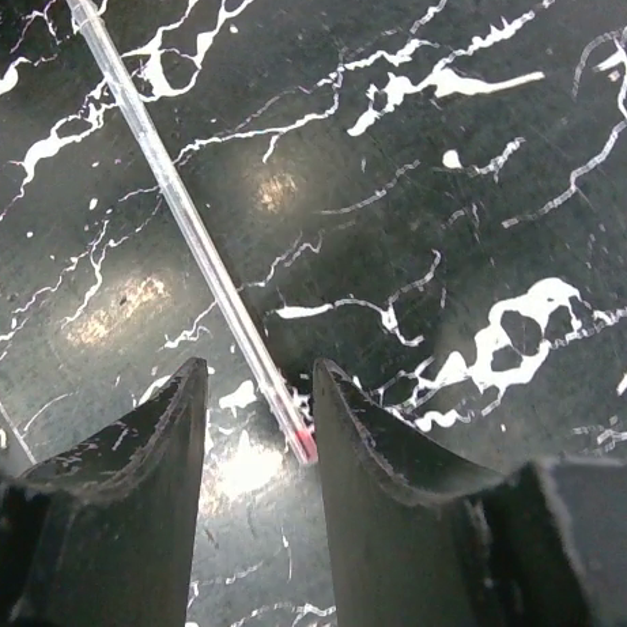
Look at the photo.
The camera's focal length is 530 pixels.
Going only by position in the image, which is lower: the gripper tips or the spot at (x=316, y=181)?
the gripper tips
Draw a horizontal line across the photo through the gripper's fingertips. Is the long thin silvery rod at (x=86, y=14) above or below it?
above
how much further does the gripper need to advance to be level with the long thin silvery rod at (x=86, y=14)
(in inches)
~5.4 in
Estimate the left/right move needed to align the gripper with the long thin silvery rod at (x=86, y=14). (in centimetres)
6.8 cm left
